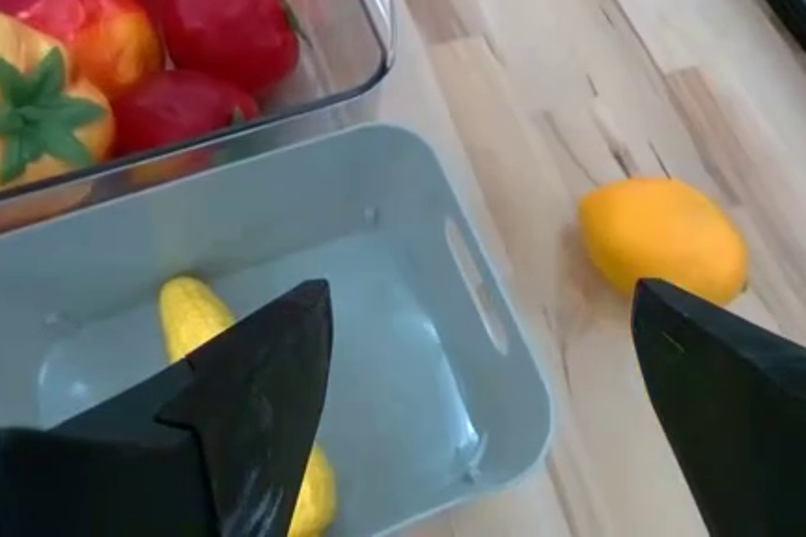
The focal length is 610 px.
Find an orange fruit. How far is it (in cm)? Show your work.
Position in the image: (657, 232)
Endpoints: (582, 230), (745, 247)
Size in pixels = sqrt((745 - 582)**2 + (247 - 230)**2) = 164 px
Actual size ~ 6.8 cm
Distance = focal length * actual size / size in pixels = 610 * 6.8 / 164 = 25.3 cm
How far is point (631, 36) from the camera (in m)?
0.369
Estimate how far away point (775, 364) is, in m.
0.072
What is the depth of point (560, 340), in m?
0.283
